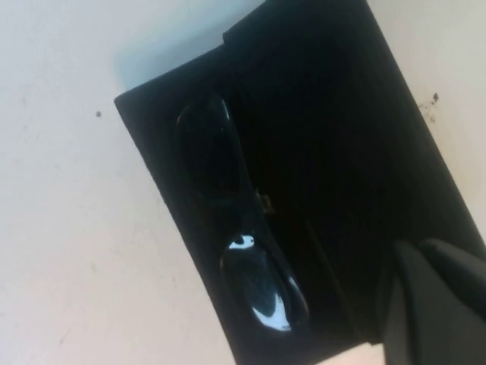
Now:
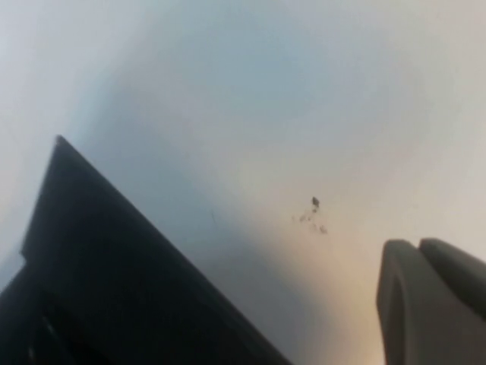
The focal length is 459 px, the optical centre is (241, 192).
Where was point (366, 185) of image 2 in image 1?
[479, 99]
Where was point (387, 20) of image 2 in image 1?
out of view
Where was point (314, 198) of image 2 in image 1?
[435, 93]
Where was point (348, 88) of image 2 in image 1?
out of view
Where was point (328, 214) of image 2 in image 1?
[442, 109]
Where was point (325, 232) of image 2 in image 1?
[435, 122]
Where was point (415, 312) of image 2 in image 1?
on the gripper
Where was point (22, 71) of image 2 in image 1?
out of view
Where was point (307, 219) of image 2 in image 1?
[425, 107]
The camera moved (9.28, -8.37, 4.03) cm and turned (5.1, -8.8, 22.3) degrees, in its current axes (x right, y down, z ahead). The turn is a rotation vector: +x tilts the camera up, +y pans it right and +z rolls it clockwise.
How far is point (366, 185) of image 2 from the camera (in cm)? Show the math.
Match in image 1: (479, 99)
Lens distortion: small
Without the rotation = (479, 99) rotated by (-5.1, 8.8, -22.3) degrees = (517, 31)
Parallax in y = 31 - 185 = -154 px
Pixels from centre = 31 - 192 = -161 px
Depth = (focal length * move down - pixels from centre * move ahead) / parallax = (459 * (-8.37) - (-161) * 4.03) / (-154) = (-3841.83 - (-648.83)) / (-154) = -3193 / (-154) = 20.7 cm
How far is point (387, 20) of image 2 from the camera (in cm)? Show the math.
Match in image 1: out of view, so can't triangulate
Depth by eye ≈ 21.1 cm
